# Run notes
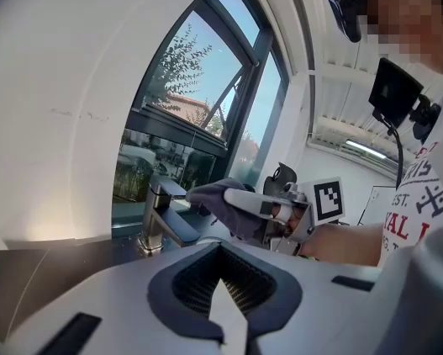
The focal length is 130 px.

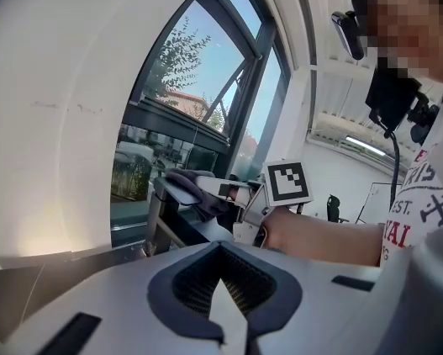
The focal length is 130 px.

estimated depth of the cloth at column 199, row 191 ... 22.3 centimetres
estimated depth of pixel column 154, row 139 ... 62.3 centimetres
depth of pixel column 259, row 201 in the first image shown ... 17.7 centimetres
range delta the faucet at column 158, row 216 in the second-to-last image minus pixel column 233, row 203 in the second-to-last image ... 4.2 centimetres
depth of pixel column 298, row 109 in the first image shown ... 154.3 centimetres
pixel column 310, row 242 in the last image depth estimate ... 15.4 centimetres
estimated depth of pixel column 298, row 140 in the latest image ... 233.8 centimetres
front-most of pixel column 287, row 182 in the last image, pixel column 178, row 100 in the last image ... pixel column 287, row 182 in the last image
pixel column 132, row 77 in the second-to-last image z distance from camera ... 19.0 centimetres
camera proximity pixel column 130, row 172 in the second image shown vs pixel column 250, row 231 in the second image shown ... pixel column 250, row 231 in the second image shown
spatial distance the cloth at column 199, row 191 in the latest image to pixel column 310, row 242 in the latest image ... 20.0 centimetres
